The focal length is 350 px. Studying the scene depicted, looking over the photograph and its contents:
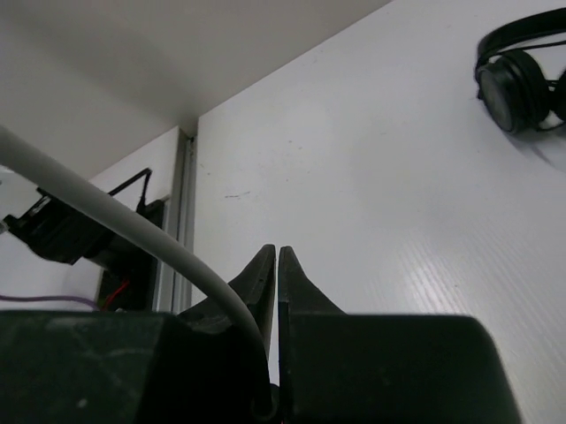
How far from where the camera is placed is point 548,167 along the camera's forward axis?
0.932 ft

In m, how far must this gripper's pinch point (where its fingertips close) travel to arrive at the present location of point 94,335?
0.118

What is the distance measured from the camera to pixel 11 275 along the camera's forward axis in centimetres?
64.6

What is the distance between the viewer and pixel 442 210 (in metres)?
0.307

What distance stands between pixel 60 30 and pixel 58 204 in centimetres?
32.8

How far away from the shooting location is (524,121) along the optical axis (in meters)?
0.289

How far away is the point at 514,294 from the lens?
243 mm

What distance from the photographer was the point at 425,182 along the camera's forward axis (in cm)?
33.3

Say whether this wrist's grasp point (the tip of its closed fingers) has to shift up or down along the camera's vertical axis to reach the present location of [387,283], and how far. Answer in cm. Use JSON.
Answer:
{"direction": "down", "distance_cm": 4.3}

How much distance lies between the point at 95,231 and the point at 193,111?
33.6 cm

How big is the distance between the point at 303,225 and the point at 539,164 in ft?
0.725

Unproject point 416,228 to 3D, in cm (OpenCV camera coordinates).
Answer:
(11.3, 1.7, 31.0)

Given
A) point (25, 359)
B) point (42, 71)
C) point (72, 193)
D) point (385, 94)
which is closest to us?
point (25, 359)

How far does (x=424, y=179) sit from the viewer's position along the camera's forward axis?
335mm

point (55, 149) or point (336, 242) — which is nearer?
point (336, 242)

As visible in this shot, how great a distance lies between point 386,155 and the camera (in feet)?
1.236

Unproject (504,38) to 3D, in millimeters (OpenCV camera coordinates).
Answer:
(228, -183, 367)

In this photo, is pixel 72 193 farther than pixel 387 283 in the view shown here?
No

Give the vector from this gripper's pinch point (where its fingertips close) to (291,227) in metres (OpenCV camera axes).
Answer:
(0.007, 0.001, 0.233)

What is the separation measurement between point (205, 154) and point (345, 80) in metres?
0.246

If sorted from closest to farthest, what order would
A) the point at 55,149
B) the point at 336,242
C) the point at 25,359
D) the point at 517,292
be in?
1. the point at 25,359
2. the point at 517,292
3. the point at 336,242
4. the point at 55,149

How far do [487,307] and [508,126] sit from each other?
16.3 centimetres

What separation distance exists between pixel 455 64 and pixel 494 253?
0.255m

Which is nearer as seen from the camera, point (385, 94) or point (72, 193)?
point (72, 193)

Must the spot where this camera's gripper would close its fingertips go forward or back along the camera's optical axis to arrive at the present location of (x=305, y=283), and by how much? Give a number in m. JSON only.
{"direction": "back", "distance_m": 0.049}

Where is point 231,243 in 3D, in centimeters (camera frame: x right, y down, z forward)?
(-7.1, 4.0, 41.3)

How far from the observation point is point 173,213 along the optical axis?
0.514 m
